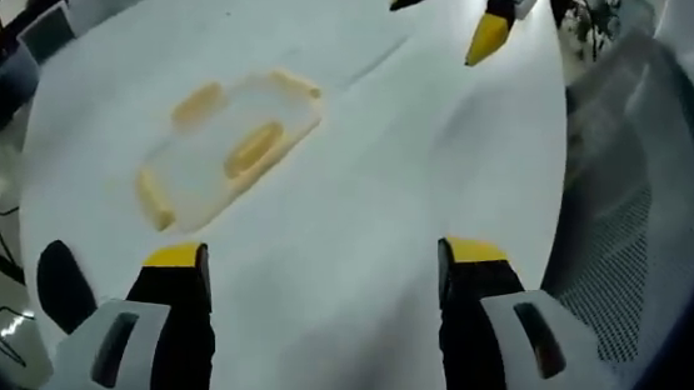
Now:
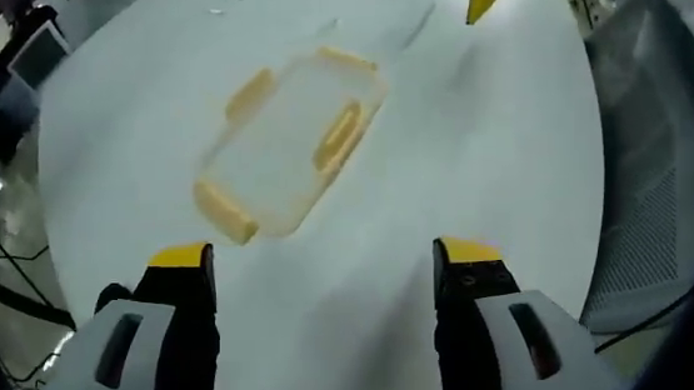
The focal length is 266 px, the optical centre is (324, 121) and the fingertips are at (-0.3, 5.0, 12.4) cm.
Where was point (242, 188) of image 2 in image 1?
[171, 185]
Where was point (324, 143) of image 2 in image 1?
[234, 155]
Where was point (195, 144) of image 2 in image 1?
[147, 141]
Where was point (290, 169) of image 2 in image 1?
[213, 175]
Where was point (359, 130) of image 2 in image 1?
[281, 149]
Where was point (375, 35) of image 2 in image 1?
[333, 64]
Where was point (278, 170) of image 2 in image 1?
[203, 174]
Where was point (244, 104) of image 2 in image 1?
[192, 111]
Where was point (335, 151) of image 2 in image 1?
[249, 164]
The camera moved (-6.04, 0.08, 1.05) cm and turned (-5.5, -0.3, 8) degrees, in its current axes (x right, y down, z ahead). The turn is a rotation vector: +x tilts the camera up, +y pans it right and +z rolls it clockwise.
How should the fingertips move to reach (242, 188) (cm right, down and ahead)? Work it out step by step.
In image 1: (171, 185)
Lens distortion: too large to triangulate
Depth: about 19.8 cm
Right of the camera: about -6.5 cm
Down from the camera: about 5.3 cm
From the fingertips = (right, down, depth) - fingertips = (-6.5, 5.3, 19.8) - (-0.3, 5.0, 12.4) = (-6.2, 0.3, 7.4) cm
Between the fingers? no
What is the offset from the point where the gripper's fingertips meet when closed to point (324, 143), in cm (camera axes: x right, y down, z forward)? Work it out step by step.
In image 1: (234, 155)
Lens distortion: small
With the camera's turn undone = (234, 155) rotated by (5.5, 0.3, -8) degrees = (240, 141)
Parallax in x = 240 - 324 = -84 px
Pixels from centre = 240 - 324 = -84 px
Depth = (focal length * move right - pixels from centre * move ahead) / parallax = (266 * (-6.04) - (-84) * 1.05) / (-84) = (-1606.64 - (-88.2)) / (-84) = -1518.44 / (-84) = 18.1 cm
Right of the camera = (x - centre x) * depth / focal length = (324 - 324) * 18.1 / 266 = 0.0 cm
Down from the camera = (y - centre y) * depth / focal length = (143 - 121) * 18.1 / 266 = 1.5 cm
From the fingertips = (right, down, depth) - fingertips = (0.0, 1.5, 18.1) - (-0.3, 5.0, 12.4) = (0.3, -3.5, 5.7) cm
Between the fingers? no
